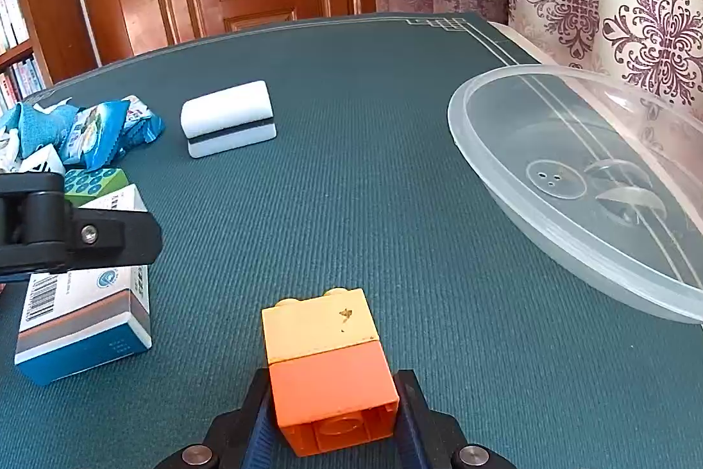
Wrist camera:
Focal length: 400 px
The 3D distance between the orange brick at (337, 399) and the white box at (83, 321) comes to 11.0 centimetres.
